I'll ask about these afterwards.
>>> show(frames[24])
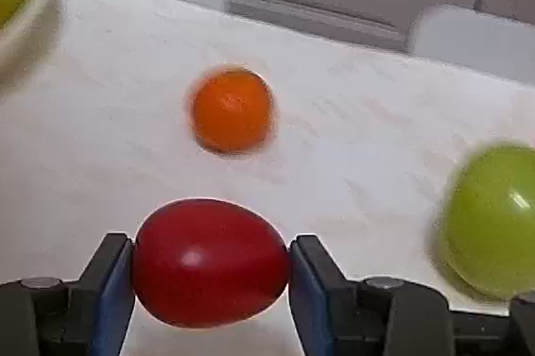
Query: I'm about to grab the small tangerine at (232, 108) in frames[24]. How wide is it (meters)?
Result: 0.037 m
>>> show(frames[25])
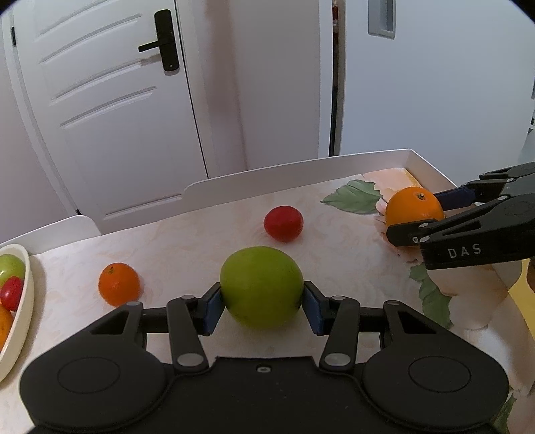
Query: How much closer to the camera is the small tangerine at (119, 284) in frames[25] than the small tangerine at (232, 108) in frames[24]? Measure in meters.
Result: 0.127 m
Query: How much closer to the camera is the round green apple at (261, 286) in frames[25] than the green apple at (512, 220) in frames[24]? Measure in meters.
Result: 0.087 m
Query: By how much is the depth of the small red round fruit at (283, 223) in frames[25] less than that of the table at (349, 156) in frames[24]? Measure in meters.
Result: 0.093 m
